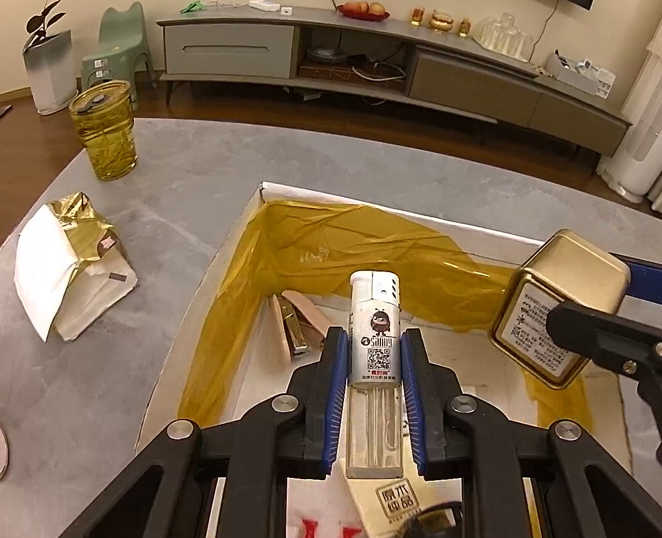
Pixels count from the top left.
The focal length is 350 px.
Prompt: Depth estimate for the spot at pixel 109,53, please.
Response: 114.7 cm

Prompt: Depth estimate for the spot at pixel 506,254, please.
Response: 20.9 cm

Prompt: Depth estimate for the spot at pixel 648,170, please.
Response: 121.3 cm

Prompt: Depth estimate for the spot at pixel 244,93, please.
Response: 151.9 cm

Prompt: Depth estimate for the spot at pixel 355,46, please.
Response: 140.7 cm

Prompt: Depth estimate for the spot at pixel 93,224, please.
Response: 26.5 cm

